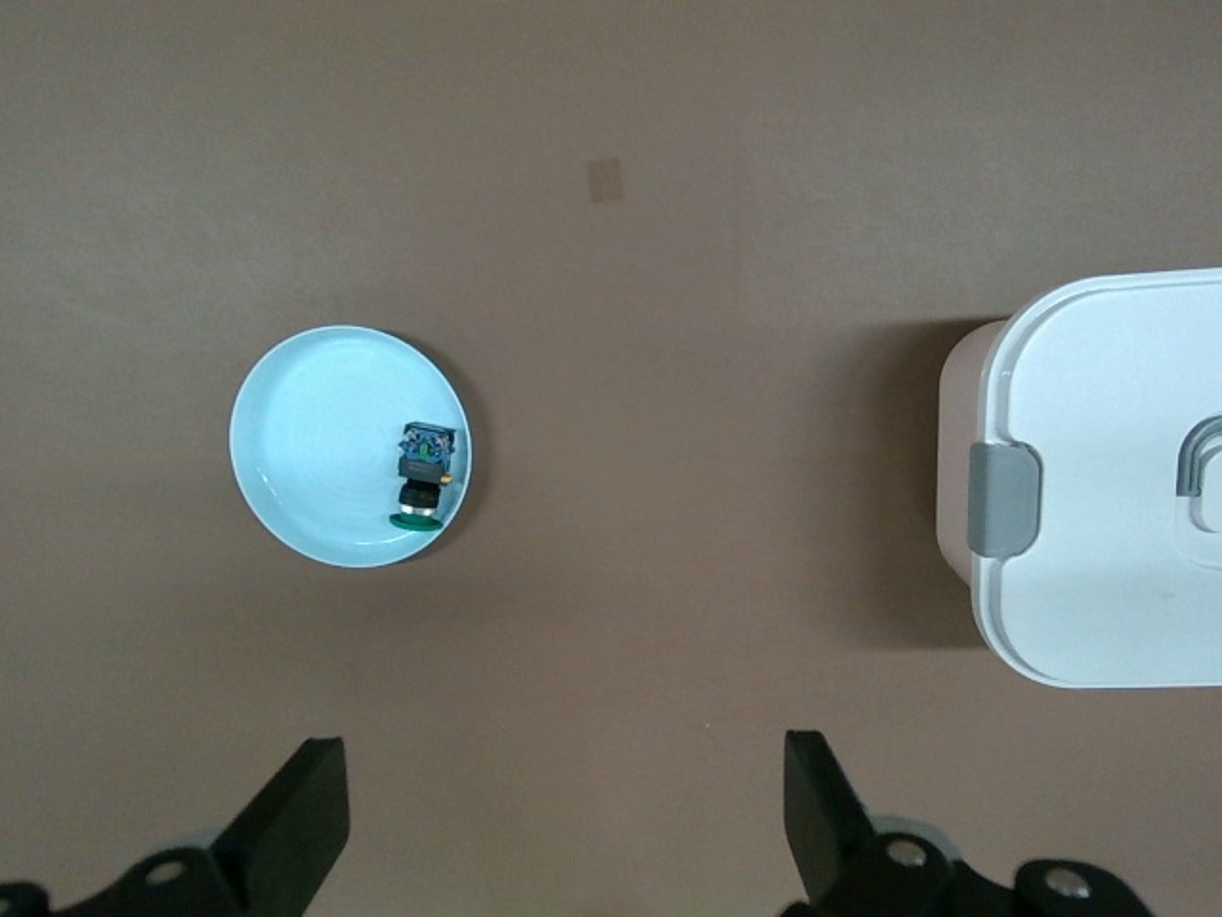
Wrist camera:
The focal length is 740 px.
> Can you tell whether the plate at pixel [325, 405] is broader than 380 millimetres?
No
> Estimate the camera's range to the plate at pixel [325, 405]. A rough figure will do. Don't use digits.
Five hundred sixty-four millimetres
